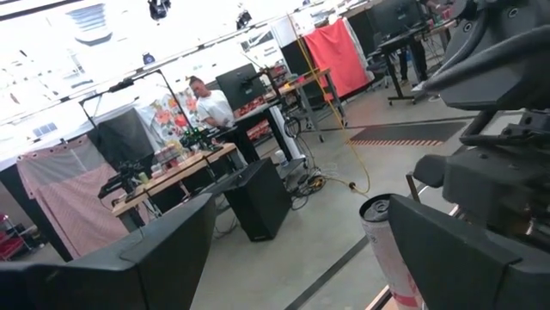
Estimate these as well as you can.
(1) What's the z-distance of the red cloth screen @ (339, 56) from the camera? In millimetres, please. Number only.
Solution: 5486
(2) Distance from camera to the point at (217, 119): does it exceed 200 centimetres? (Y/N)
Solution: Y
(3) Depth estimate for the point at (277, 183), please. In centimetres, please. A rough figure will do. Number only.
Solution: 280
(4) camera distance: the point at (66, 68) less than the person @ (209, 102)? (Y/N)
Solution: N
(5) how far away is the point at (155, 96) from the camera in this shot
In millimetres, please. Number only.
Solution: 3836
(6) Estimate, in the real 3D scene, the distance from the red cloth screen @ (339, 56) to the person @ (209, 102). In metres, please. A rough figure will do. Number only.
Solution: 3.26
